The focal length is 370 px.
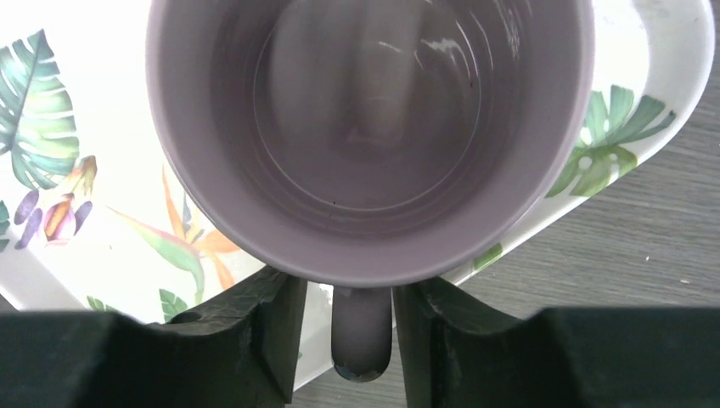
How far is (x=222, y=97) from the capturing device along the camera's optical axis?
0.103 m

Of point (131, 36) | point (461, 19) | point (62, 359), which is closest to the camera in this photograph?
point (62, 359)

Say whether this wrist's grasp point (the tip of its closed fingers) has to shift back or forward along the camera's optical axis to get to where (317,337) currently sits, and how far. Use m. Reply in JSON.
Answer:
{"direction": "forward", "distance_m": 0.033}

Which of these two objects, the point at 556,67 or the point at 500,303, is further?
the point at 500,303

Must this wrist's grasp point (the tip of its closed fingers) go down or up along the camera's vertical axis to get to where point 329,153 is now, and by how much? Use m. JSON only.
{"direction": "up", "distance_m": 0.040}

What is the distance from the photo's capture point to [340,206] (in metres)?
0.139

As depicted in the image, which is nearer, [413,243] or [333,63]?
[413,243]

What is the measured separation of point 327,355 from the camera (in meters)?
0.174

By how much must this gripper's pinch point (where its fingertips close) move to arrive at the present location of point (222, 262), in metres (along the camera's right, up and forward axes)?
(-0.061, -0.008, 0.027)

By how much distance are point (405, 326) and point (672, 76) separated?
14.6 cm

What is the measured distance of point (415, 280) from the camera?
0.084 meters

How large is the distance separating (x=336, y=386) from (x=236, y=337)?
153 millimetres

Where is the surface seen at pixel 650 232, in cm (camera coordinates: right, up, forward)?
(13.7, -1.1, 16.8)

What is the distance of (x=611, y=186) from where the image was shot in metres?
0.165

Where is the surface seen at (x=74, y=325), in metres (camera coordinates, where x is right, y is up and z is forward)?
(-0.026, -0.011, 0.033)

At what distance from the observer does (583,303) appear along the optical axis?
0.177 meters

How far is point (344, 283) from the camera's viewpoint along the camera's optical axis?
0.273 ft

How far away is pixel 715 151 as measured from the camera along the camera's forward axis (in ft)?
0.522

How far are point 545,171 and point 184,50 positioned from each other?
8.3cm

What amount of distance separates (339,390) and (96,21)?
20.7 cm

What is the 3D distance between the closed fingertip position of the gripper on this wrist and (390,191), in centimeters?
3.0

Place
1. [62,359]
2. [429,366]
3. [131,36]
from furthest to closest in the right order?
[131,36]
[429,366]
[62,359]

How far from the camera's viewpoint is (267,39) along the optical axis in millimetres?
133

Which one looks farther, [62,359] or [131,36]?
[131,36]

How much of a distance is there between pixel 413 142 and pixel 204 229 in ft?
0.343

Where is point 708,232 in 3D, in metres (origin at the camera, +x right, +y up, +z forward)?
(0.162, -0.011, 0.167)

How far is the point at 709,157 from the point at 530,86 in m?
0.132
